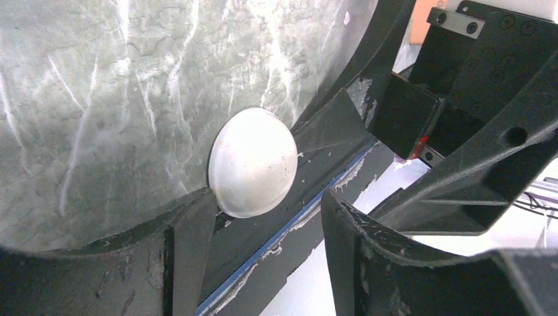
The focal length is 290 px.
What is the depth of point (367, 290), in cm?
7.1
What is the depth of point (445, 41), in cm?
17.5
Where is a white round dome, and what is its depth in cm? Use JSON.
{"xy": [254, 155], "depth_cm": 14.5}
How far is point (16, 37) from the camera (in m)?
0.08
